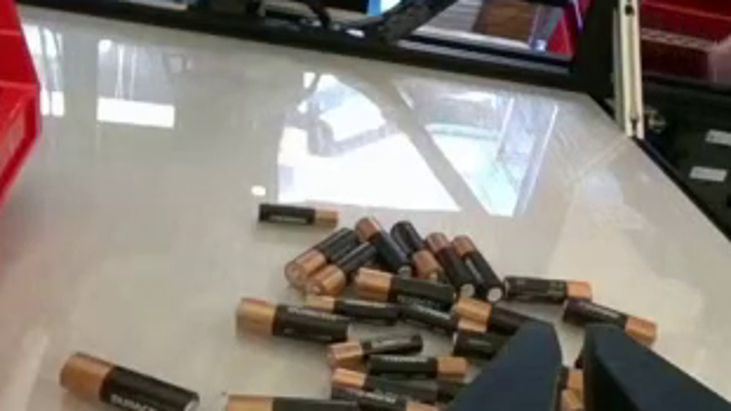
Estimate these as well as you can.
depth reading for pixel (421, 252): 40.2 centimeters
distance camera to pixel (417, 294): 37.1 centimeters
pixel (421, 252) distance from pixel (346, 99): 23.9 centimeters
pixel (567, 102) distance from viewpoint: 71.8 centimeters
pixel (475, 184)/pixel (668, 76) farther from lens: Pixel (668, 76)
